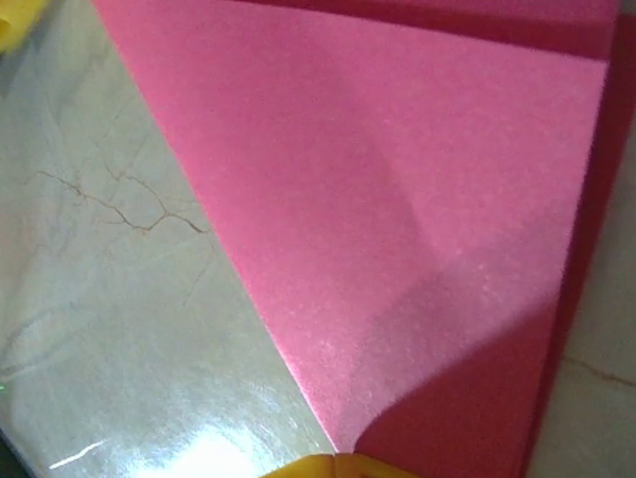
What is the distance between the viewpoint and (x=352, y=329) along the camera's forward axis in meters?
0.079

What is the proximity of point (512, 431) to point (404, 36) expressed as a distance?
4.6cm

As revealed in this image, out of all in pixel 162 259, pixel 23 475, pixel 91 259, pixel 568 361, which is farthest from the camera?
pixel 23 475

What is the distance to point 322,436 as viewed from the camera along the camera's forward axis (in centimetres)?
9.4

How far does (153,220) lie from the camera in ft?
0.383

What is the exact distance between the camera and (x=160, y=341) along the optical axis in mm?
129

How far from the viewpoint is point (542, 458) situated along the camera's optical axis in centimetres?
6.4

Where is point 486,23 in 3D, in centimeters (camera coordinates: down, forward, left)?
(-2.0, 5.5, -1.6)

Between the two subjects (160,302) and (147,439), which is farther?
(147,439)

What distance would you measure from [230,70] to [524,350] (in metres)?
0.056

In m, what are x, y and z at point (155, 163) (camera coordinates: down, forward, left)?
(-0.014, 0.111, 0.031)

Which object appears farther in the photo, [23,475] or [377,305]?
[23,475]

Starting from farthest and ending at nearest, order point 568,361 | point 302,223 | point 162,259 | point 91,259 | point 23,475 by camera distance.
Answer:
point 23,475 > point 91,259 > point 162,259 > point 302,223 > point 568,361

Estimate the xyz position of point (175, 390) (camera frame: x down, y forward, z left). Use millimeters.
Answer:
(35, 129, 33)

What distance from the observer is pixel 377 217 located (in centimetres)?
7.0

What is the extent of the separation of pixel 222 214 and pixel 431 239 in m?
0.041

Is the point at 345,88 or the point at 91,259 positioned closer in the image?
the point at 345,88

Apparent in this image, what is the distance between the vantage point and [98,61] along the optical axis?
117mm

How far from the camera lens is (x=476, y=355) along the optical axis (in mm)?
65

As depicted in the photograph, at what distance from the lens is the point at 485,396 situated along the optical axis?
6.6 centimetres

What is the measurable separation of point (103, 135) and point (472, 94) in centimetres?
9.0

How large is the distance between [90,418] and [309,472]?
0.123 meters
